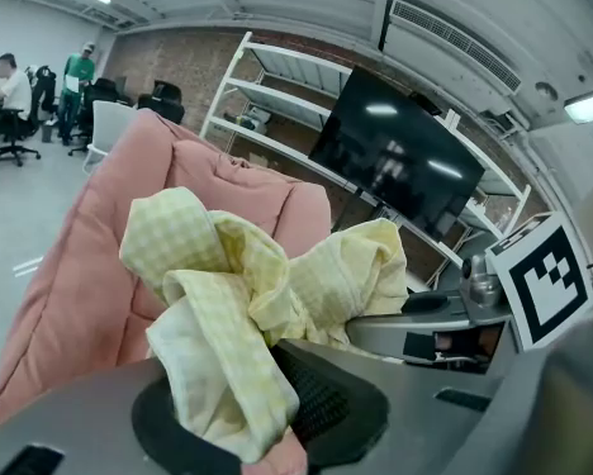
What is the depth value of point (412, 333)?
11.8cm
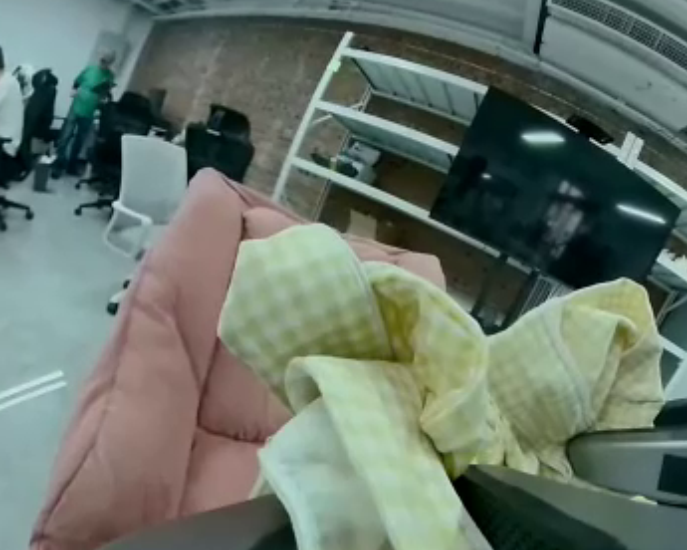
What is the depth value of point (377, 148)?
249.3cm
